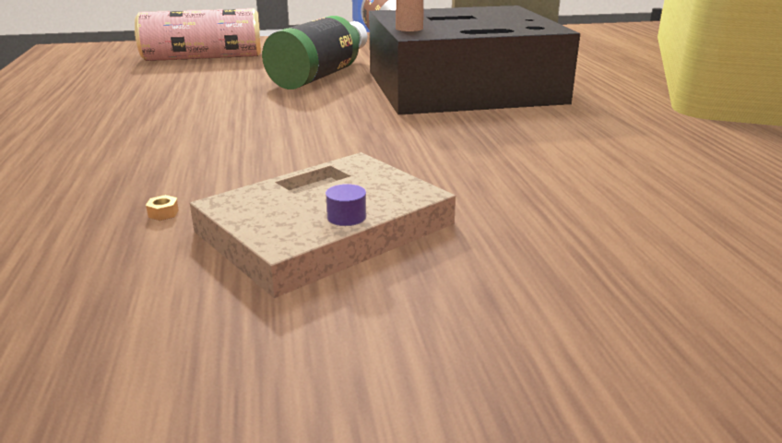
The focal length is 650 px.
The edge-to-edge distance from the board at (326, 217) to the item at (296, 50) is 8.4 inches.
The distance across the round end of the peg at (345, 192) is 0.8 inches.
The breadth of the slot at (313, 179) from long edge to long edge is 0.9 inches.
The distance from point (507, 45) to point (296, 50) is 7.8 inches.
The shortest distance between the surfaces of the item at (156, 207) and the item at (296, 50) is 10.3 inches.
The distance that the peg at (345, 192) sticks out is 0.6 inches.
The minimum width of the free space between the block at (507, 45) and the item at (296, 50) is 0.5 inches.
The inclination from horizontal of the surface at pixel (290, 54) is 90 deg.
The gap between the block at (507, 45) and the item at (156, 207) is 9.2 inches.
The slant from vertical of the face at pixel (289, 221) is 90 deg.
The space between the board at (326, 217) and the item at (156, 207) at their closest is 1.0 inches.
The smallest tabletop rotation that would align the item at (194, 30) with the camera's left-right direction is 11 deg.
